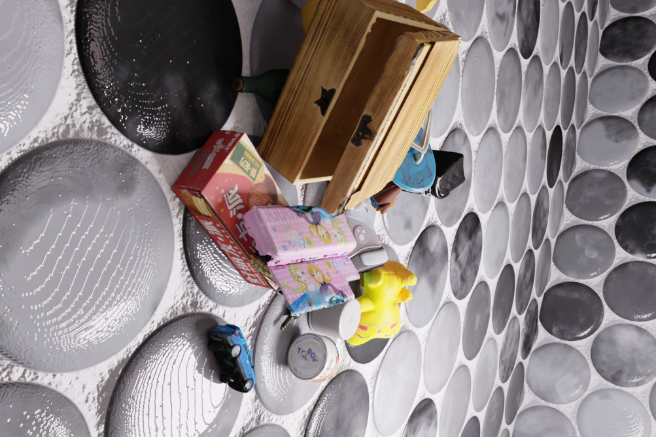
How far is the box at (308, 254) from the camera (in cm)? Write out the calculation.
Edges: (254, 242), (356, 242)
Physical span: about 15.2 cm
Apparent span = 356 - 254 = 102 px
Focal length: about 600 px
Distance = focal length * physical span / apparent span = 600 * 15.2 / 102 = 89.4 cm
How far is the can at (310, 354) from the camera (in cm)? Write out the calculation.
Edges: (287, 357), (339, 357)
Physical span: about 9.4 cm
Apparent span = 339 - 287 = 52 px
Distance = focal length * physical span / apparent span = 600 * 9.4 / 52 = 108.5 cm
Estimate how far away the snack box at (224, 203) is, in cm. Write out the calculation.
Edges: (182, 170), (277, 288)
Physical span: about 22.4 cm
Apparent span = sqrt((277 - 182)^2 + (288 - 170)^2) = 151 px
Distance = focal length * physical span / apparent span = 600 * 22.4 / 151 = 89.0 cm
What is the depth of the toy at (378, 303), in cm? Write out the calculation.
Edges: (392, 260), (375, 338)
Physical span: about 16.3 cm
Apparent span = sqrt((392 - 375)^2 + (338 - 260)^2) = 80 px
Distance = focal length * physical span / apparent span = 600 * 16.3 / 80 = 122.2 cm
